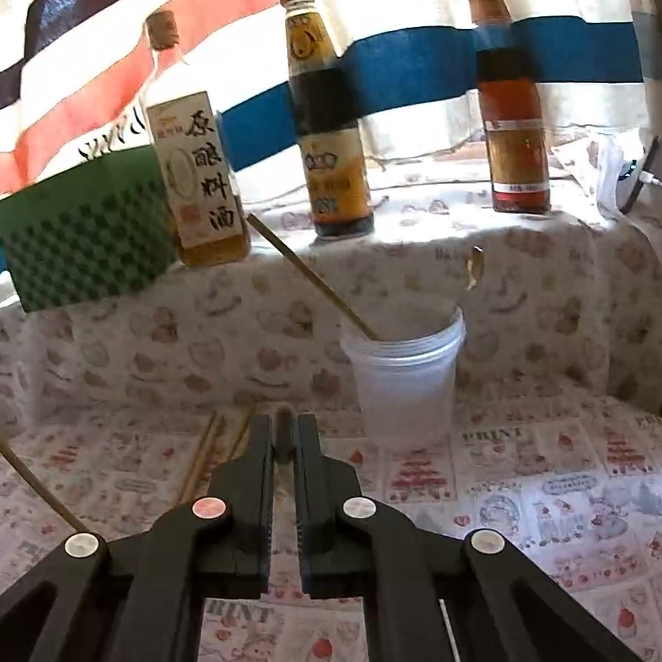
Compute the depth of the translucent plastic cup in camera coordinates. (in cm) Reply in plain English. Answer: It's roughly 27.8 cm from the lens.
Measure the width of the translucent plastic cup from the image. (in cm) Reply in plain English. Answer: I'd estimate 7.7 cm.
